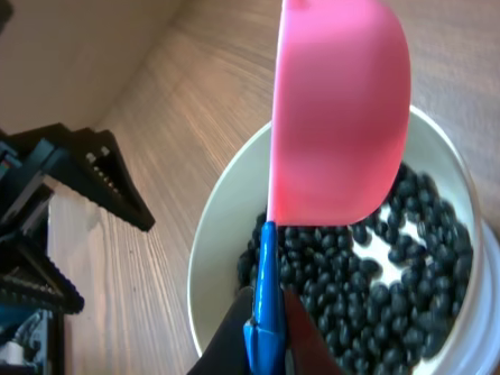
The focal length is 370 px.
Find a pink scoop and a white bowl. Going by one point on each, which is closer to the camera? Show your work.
Pink scoop: at (342, 89), depth ≈ 9.3 cm
White bowl: at (237, 199), depth ≈ 24.9 cm
Compare the depths: 9.3 < 24.9
Closer to the camera: pink scoop
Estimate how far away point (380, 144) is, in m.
0.097
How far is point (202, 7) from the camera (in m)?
0.723
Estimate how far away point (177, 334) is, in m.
0.370
